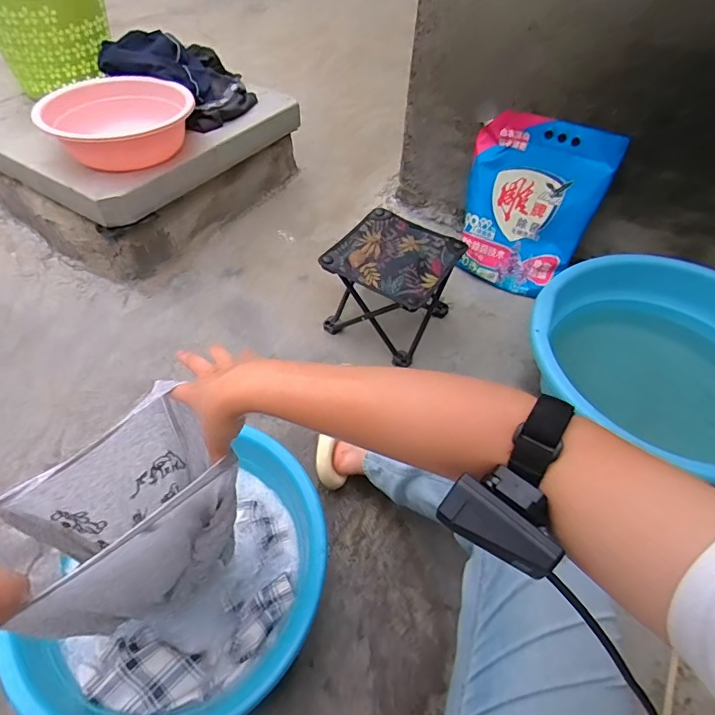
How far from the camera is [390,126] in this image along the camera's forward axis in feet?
6.555

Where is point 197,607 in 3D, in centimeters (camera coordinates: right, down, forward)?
(-25.0, 39.2, 73.3)

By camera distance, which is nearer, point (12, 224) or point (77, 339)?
point (77, 339)

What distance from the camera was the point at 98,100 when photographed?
1131 millimetres

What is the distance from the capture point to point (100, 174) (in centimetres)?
116.1

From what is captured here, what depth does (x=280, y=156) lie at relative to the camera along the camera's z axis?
1.534m

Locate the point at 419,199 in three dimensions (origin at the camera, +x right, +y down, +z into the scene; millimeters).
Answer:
(197, -505, 1497)

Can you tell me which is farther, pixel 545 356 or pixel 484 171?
pixel 484 171

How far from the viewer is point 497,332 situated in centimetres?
119.3

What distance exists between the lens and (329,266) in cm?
104.7

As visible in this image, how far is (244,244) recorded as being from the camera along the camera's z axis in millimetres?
1392

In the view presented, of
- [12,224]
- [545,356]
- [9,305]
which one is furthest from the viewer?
[12,224]

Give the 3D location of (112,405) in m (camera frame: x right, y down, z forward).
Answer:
(-0.547, 0.107, 1.044)

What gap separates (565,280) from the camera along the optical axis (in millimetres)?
1207

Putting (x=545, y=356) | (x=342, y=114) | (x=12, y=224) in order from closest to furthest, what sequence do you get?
(x=545, y=356), (x=12, y=224), (x=342, y=114)

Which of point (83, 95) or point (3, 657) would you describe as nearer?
point (3, 657)

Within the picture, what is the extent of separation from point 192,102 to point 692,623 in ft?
4.478

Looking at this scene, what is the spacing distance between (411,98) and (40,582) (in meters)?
1.353

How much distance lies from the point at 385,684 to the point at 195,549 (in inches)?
15.40

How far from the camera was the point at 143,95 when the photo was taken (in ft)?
3.805

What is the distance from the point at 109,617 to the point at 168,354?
0.688 metres

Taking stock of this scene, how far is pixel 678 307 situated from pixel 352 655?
106.9cm

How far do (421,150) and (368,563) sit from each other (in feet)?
3.765
